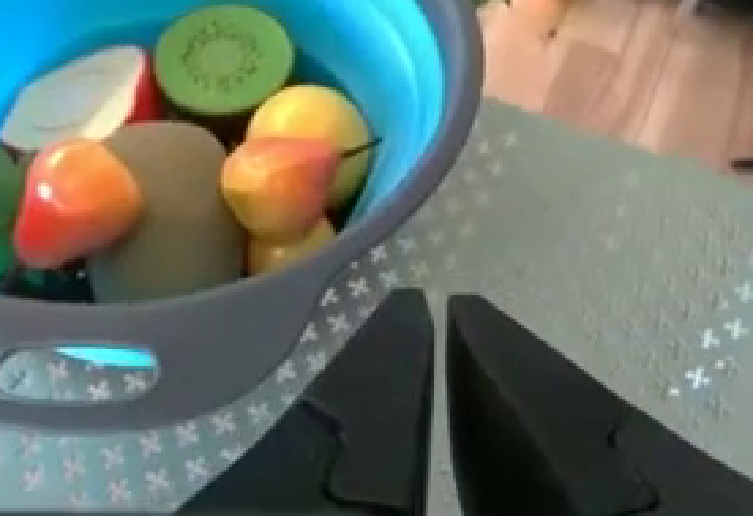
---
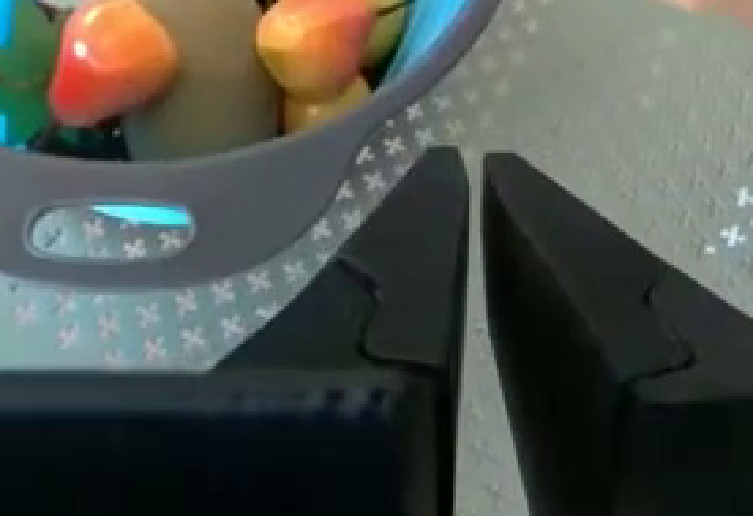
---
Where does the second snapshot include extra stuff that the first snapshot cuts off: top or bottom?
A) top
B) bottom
B
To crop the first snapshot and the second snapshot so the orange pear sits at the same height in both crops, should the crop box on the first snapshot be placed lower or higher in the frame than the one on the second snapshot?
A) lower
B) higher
A
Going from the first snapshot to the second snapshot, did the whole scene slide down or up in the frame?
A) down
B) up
B
